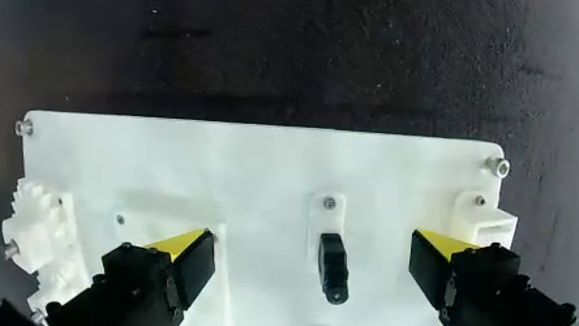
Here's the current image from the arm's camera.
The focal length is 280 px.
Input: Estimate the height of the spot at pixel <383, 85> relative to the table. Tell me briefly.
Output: It's 0.0 cm up.
